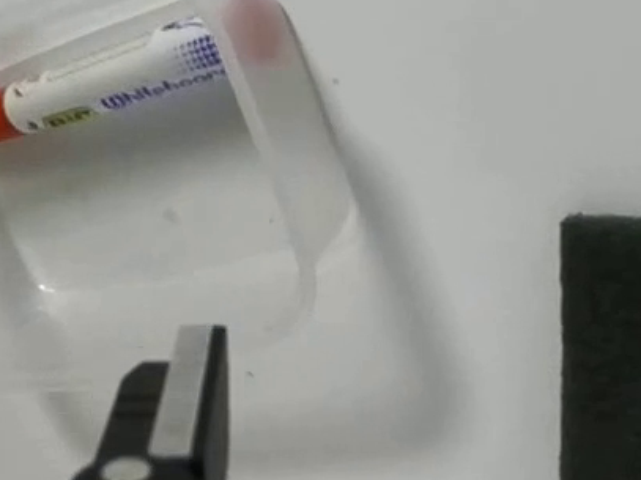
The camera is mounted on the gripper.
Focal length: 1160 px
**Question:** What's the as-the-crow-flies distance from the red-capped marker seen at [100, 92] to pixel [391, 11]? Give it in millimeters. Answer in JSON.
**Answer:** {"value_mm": 93}

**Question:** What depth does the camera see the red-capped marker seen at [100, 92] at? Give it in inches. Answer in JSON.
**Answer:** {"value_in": 13.6}

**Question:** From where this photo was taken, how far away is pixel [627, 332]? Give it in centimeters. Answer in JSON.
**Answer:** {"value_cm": 30.4}

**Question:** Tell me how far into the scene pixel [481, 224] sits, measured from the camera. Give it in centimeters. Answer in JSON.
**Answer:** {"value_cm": 32.5}

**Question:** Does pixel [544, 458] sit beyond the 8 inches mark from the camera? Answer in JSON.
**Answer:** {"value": true}

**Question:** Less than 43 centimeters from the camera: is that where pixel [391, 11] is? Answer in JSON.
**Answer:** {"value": true}

